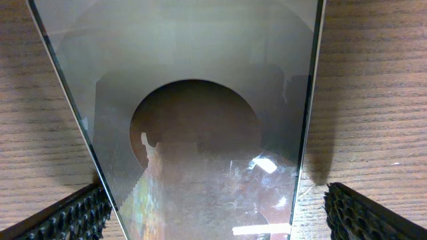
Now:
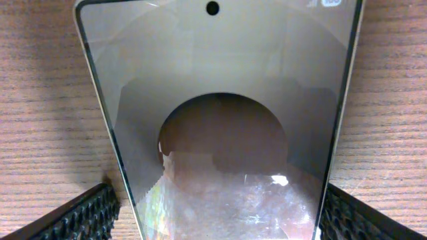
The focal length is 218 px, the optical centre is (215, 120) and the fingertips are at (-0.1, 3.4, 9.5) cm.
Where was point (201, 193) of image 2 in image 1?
[180, 182]
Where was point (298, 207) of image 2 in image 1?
[275, 190]
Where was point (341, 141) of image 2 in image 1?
[311, 126]
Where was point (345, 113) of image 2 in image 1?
[315, 97]
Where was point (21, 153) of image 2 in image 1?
out of view
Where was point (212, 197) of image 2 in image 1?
[190, 185]
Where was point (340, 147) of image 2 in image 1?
[311, 131]
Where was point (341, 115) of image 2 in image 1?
[311, 101]
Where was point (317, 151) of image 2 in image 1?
[288, 136]
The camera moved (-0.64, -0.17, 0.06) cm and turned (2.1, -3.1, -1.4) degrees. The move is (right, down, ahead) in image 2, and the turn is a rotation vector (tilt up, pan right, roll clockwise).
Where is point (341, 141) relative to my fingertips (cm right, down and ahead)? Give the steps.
Same point in image 1: (311, 126)
Lens distortion: small
Corrected for the turn = (311, 126) rotated by (-2.1, 3.1, 1.4) degrees = (325, 137)
Disparity in x = 325 - 341 = -16 px
Pixels from centre = 325 - 215 = 110 px
Depth = (focal length · move right - pixels from centre · move ahead) / disparity = (218 · (-0.64) - 110 · 0.06) / (-16) = (-139.52 - 6.6) / (-16) = -146.12 / (-16) = 9.1 cm
Right of the camera = (x - centre x) · depth / focal length = (341 - 215) · 9.1 / 218 = 5.3 cm
Down from the camera = (y - centre y) · depth / focal length = (141 - 120) · 9.1 / 218 = 0.9 cm
From the fingertips = (right, down, depth) - fingertips = (5.3, 0.9, 9.1) - (-0.1, 3.4, 9.5) = (5.4, -2.5, -0.4) cm
Between the fingers? no
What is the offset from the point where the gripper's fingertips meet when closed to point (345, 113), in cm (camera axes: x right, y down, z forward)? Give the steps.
Same point in image 1: (315, 97)
Lens distortion: small, but there's too little parallax to triangulate reliably
Depth by eye ≈ 7.9 cm
Right of the camera = (x - centre x) · depth / focal length = (345 - 215) · 7.9 / 218 = 4.7 cm
Down from the camera = (y - centre y) · depth / focal length = (113 - 120) · 7.9 / 218 = -0.3 cm
From the fingertips = (right, down, depth) - fingertips = (4.7, -0.3, 7.9) - (-0.1, 3.4, 9.5) = (4.8, -3.7, -1.6) cm
Between the fingers? no
